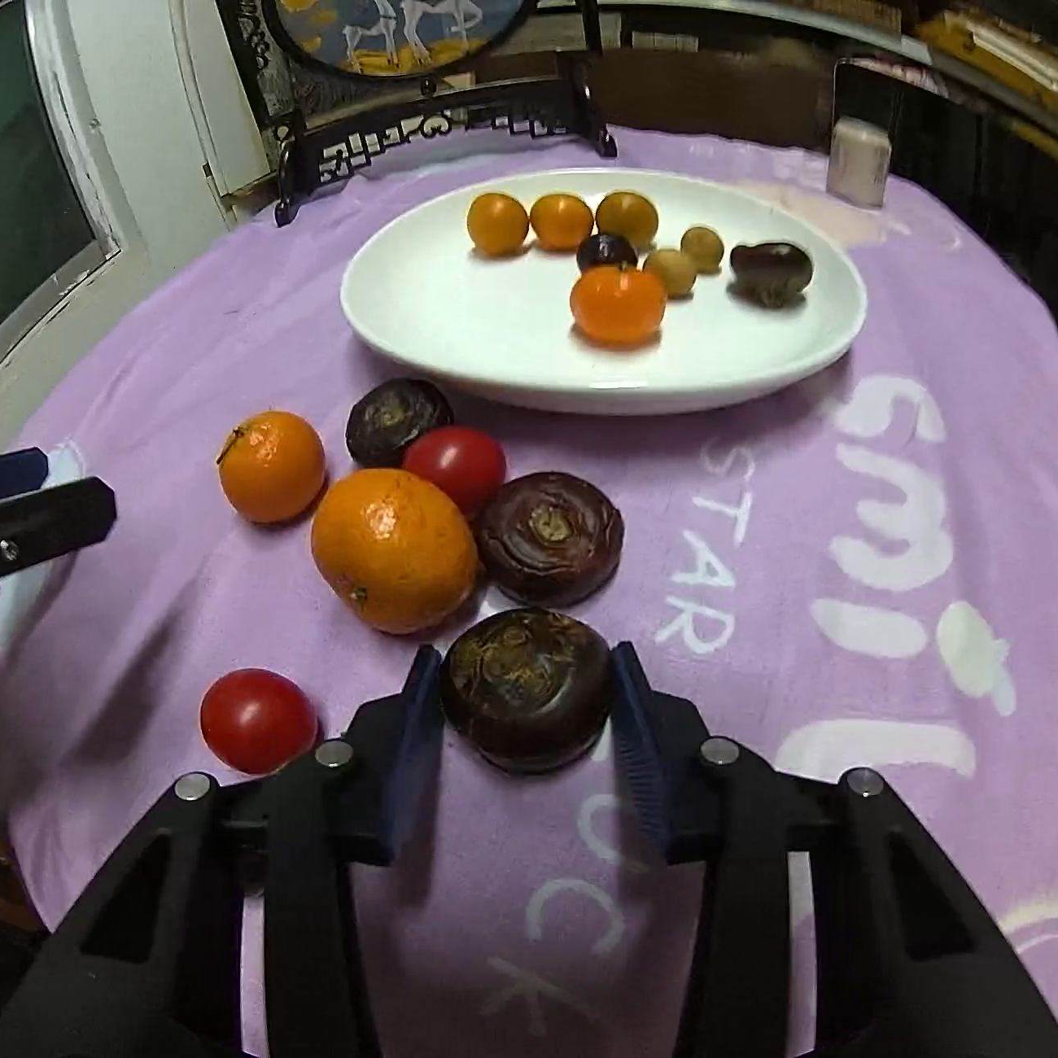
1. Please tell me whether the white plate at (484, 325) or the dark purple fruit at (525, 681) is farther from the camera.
That would be the white plate.
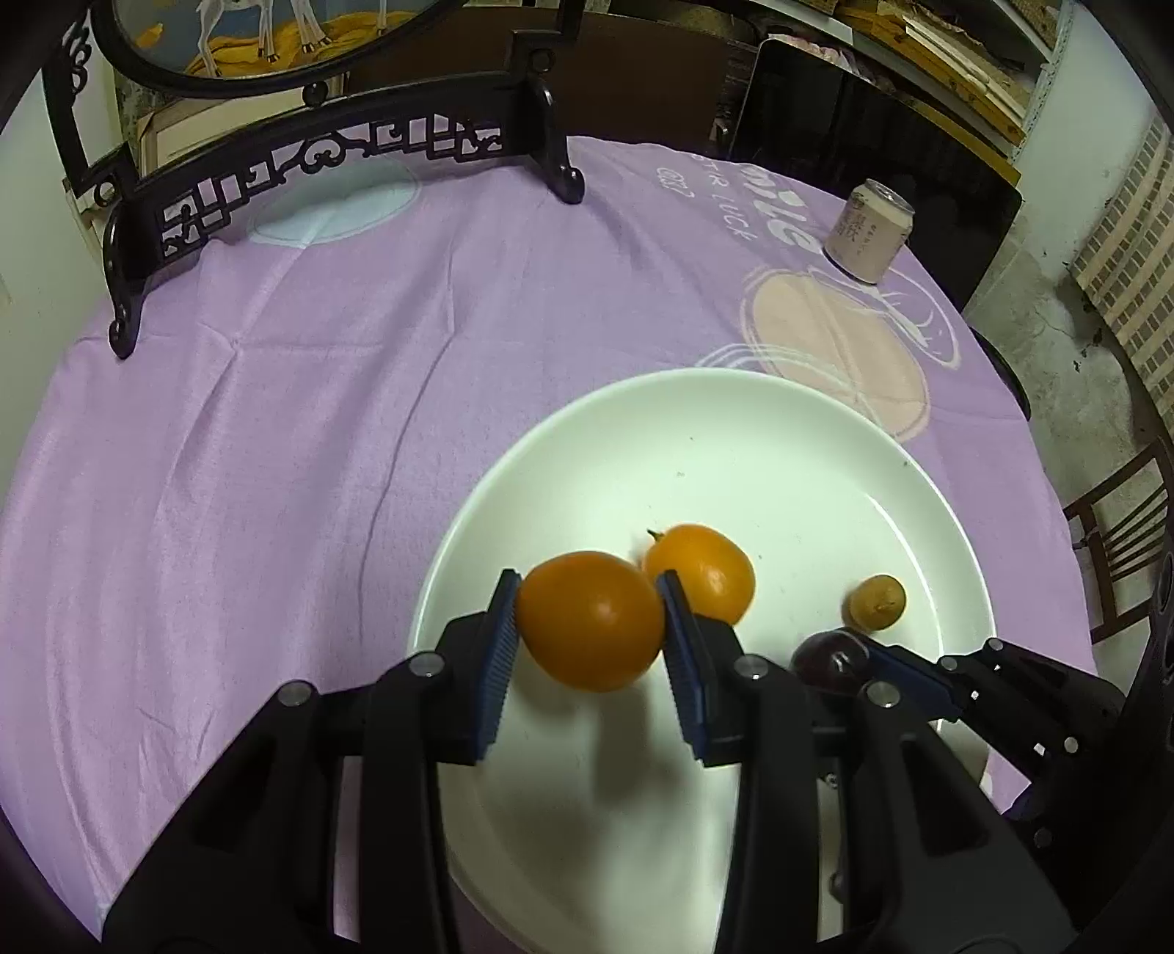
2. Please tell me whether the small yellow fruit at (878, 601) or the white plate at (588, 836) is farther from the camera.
That would be the small yellow fruit.
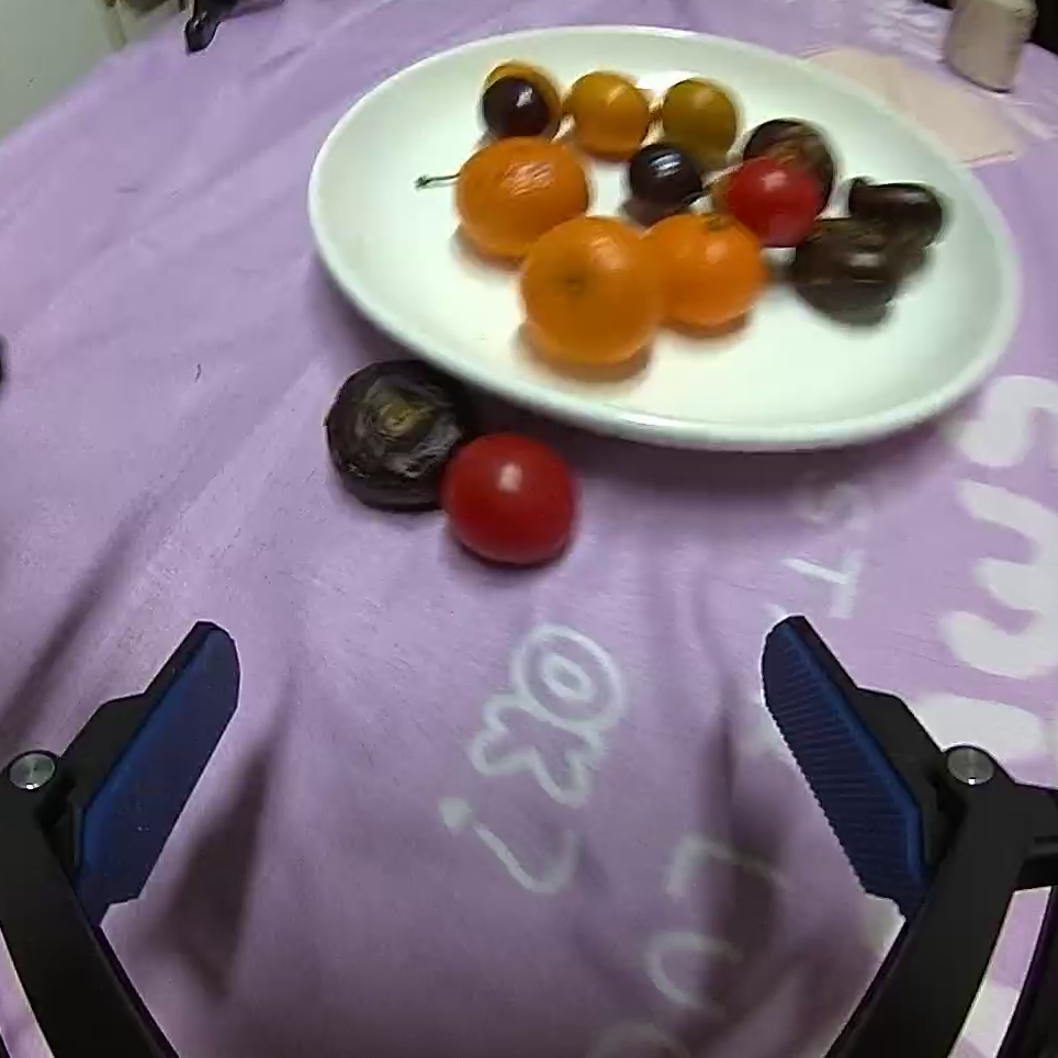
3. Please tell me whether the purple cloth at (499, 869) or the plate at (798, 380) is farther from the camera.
That would be the plate.
